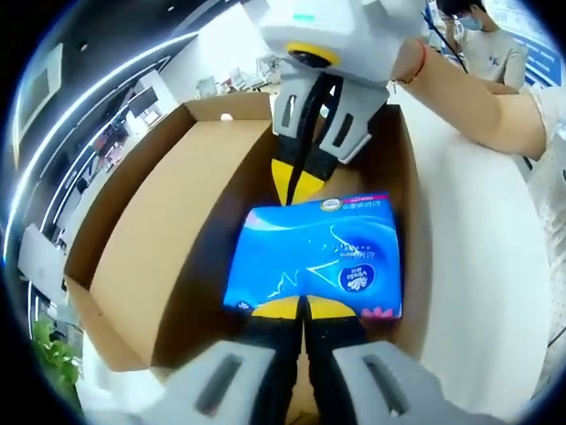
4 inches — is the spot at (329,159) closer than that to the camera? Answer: No.
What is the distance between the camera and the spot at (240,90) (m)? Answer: 3.376 metres.
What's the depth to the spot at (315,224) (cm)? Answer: 14.0 centimetres.
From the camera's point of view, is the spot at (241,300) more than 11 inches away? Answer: No.
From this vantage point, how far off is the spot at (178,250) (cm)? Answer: 14.1 centimetres.
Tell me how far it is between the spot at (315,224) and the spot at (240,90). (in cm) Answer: 423.3 centimetres.
